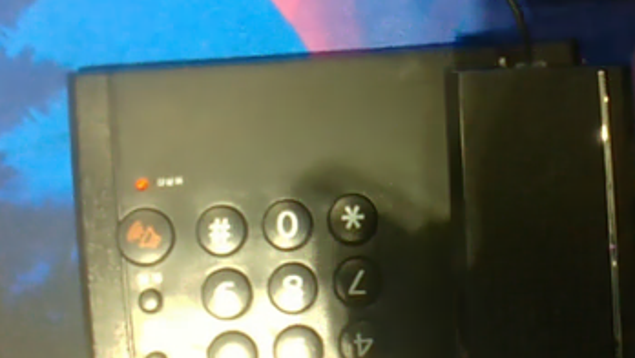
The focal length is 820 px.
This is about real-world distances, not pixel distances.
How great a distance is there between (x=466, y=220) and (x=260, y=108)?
81 mm

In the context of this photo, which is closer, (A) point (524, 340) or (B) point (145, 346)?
(A) point (524, 340)

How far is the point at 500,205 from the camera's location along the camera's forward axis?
175mm

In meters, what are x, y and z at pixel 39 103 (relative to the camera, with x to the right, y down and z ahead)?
(-0.081, -0.022, 0.256)

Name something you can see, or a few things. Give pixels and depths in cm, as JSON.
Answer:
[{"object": "black handset", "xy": [541, 238], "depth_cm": 17.2}, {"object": "black telephone", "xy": [247, 181], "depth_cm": 23.4}]

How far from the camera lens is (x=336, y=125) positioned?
9.19 inches

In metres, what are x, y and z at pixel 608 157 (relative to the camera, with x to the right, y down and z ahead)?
(0.062, -0.005, 0.171)

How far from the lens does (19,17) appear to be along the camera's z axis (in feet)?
0.821

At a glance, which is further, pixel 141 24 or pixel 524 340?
pixel 141 24

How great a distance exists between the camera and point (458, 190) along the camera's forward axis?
0.179 metres

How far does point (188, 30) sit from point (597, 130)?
12.8 centimetres

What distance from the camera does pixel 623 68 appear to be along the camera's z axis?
172mm

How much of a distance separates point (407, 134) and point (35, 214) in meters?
0.118

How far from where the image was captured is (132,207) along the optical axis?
9.24 inches

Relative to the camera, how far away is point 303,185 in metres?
0.233

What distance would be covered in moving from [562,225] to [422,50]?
9.1 centimetres

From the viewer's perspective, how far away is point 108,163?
236 millimetres

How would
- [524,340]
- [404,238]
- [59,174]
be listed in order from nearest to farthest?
[524,340] → [404,238] → [59,174]
